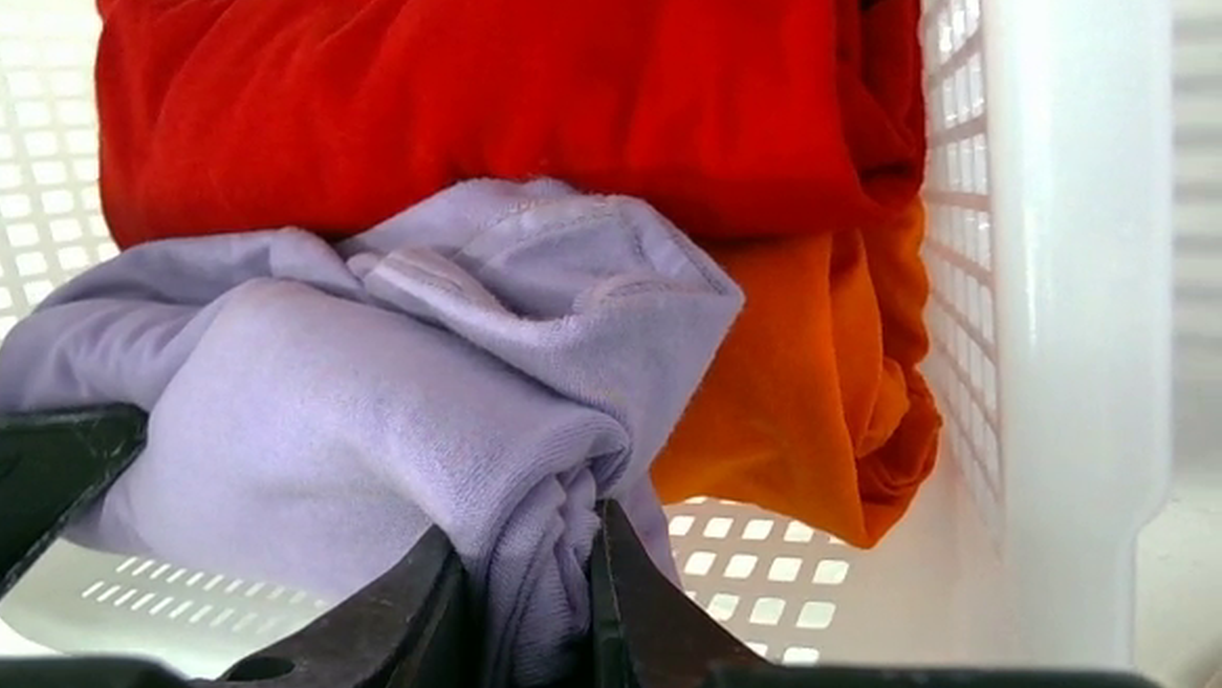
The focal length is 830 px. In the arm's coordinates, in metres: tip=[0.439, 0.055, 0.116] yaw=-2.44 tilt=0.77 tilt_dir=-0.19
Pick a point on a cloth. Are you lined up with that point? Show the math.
Cloth: at (478, 370)
Going straight down, the gripper lands at: (683, 419)
Offset right in the image ≈ -0.009 m
Offset up in the image ≈ 0.027 m
Image right, in the arm's axes = (cos(yaw), sin(yaw)) = (cos(-2.44), sin(-2.44)) = (-0.764, -0.645)
Image up, in the arm's axes = (-sin(yaw), cos(yaw)) = (0.645, -0.764)
Move = offset right × image right + offset up × image up = -0.009 × (-0.764, -0.645) + 0.027 × (0.645, -0.764) = (0.024, -0.015) m
Goal = tip + move = (0.439, 0.055) + (0.024, -0.015) = (0.463, 0.040) m
Length of the move = √(0.024² + (-0.015)²) = 0.028 m
Lined up (within 0.02 m)? 0.028 ≥ 0.02, so no
